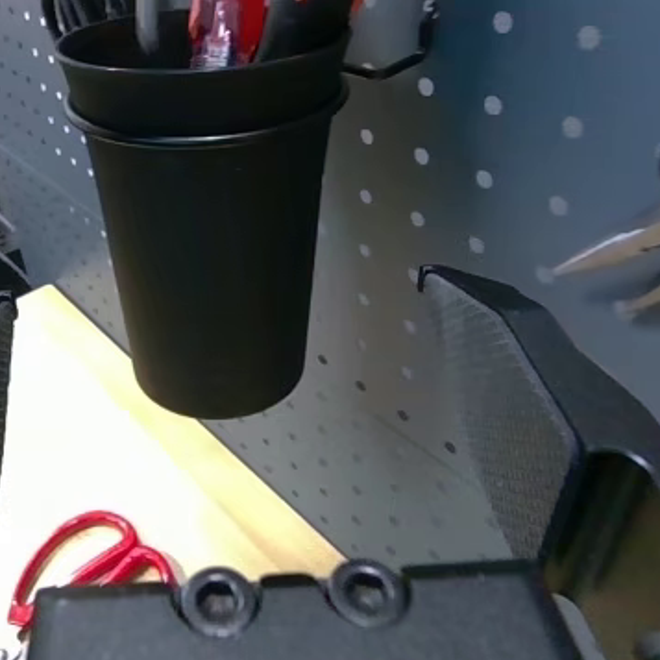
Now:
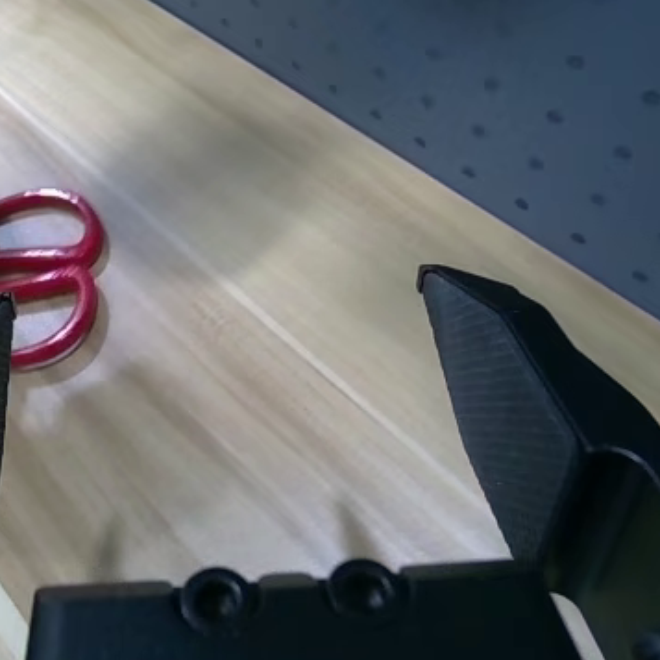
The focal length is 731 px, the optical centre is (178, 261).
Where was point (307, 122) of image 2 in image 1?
[304, 542]
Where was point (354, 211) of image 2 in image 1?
hidden
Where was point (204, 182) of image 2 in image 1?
hidden
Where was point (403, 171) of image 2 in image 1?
hidden
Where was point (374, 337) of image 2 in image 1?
out of view
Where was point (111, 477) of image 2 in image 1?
out of view
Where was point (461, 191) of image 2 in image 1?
hidden
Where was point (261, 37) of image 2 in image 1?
[271, 467]
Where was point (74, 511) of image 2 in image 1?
out of view
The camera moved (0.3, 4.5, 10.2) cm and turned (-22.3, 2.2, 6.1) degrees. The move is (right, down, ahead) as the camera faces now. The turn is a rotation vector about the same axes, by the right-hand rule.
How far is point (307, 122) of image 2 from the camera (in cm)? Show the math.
Match in image 1: (304, 542)
Lens distortion: small
Without the rotation = (304, 542) rotated by (22.3, -2.2, -6.1) degrees = (280, 232)
Parallax in y = 232 - 122 = 110 px
Pixels from centre = 232 - 261 = -29 px
Depth = (focal length * move down - pixels from centre * move ahead) / parallax = (731 * 4.5 - (-29) * 10.2) / 110 = (3289.5 - (-295.8)) / 110 = 3585.3 / 110 = 32.6 cm
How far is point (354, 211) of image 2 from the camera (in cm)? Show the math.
Match in image 1: hidden, so can't triangulate
Depth: about 29.3 cm
